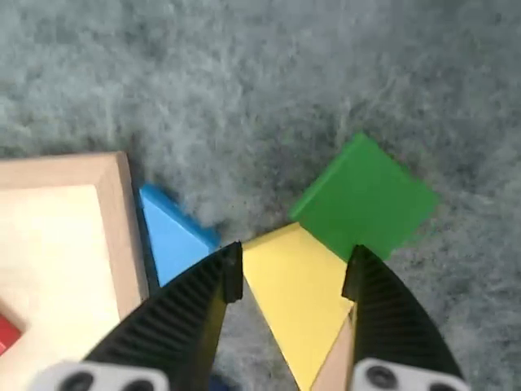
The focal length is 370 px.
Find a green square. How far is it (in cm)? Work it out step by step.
Location: (366, 196)
Endpoints: (329, 248), (400, 164)
Apparent size = √((400 − 329)² + (248 − 164)²) = 110 px
Actual size ≈ 3.7 cm
Distance from the camera = focal length × actual size / apparent size = 370 × 3.7 / 110 = 12.4 cm
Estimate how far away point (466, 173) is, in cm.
13.0
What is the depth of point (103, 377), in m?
0.071
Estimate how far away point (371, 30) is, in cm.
12.0
